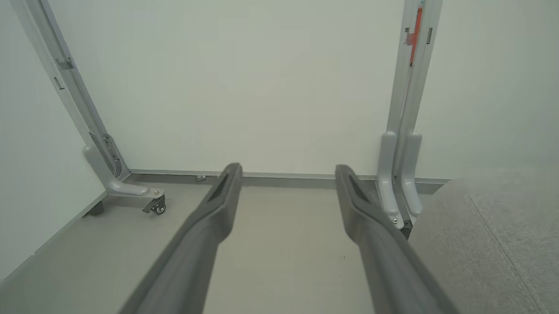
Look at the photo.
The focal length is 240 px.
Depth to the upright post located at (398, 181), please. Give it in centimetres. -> 70.2 cm
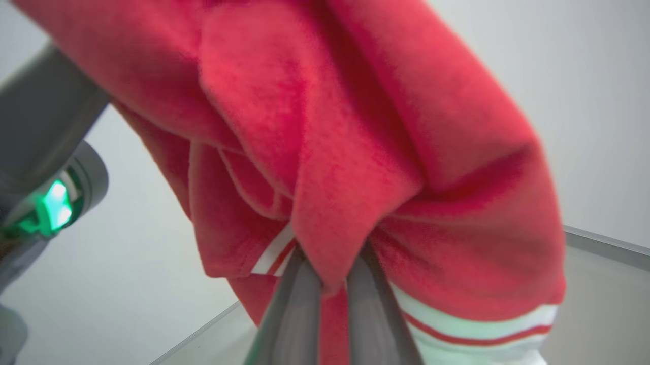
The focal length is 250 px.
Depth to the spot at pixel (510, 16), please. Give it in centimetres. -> 52.7 cm
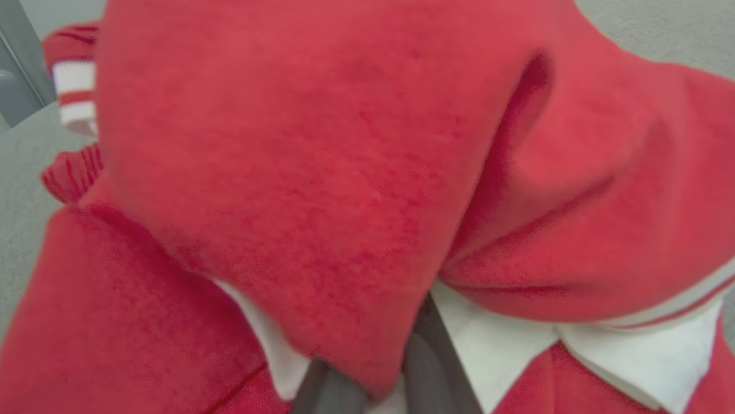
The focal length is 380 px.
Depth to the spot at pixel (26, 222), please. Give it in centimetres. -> 17.0 cm
